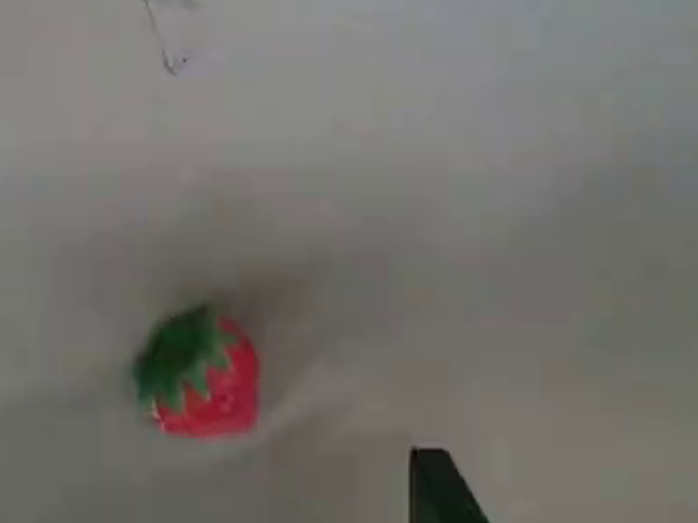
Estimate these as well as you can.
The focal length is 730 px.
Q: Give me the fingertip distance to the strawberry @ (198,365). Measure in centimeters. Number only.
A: 2.7
